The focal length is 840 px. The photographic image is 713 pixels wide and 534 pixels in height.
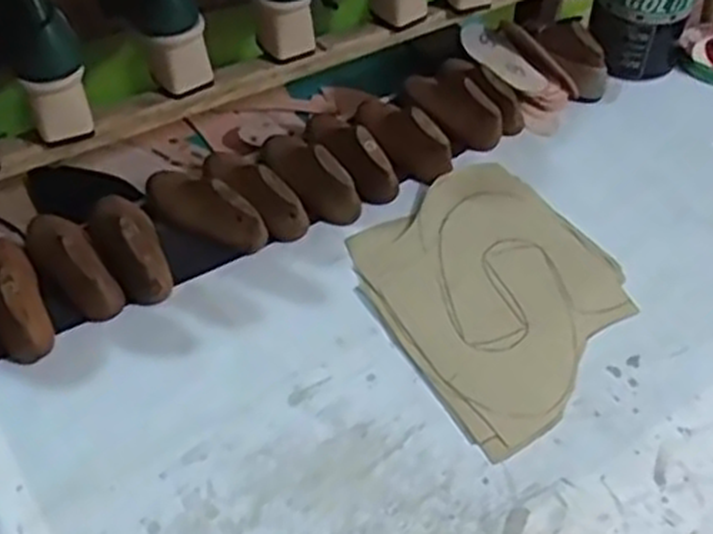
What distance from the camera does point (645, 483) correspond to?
642 mm

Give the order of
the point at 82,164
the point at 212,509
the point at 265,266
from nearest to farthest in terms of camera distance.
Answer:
the point at 212,509 < the point at 265,266 < the point at 82,164

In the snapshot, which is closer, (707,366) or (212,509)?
(212,509)

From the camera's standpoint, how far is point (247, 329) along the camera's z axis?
737mm

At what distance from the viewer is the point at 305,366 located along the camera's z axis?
0.715 m

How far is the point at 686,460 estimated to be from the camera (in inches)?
25.63

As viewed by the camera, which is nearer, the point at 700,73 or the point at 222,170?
the point at 222,170

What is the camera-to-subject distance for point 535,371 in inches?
27.56

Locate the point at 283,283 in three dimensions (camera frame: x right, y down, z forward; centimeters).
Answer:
(-6.6, 1.5, 77.1)

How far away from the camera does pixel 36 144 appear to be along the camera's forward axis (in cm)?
74.5

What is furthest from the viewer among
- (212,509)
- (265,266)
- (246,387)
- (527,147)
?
(527,147)

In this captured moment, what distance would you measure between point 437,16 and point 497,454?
0.463m

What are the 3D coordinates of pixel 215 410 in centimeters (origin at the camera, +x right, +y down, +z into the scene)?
(-11.5, 11.6, 68.6)

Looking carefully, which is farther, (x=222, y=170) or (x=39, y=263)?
(x=222, y=170)

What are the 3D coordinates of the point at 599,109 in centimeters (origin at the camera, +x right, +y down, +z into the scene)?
(27.0, -17.5, 92.6)

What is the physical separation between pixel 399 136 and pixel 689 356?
1.125ft

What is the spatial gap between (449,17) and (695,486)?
522 mm

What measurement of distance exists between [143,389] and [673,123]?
0.621 m

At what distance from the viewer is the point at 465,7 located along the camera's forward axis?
883 mm

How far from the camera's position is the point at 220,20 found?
895 mm

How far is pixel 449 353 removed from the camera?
71.2cm

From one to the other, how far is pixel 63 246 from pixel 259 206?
17.4cm

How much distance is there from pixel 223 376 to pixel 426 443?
6.99 inches
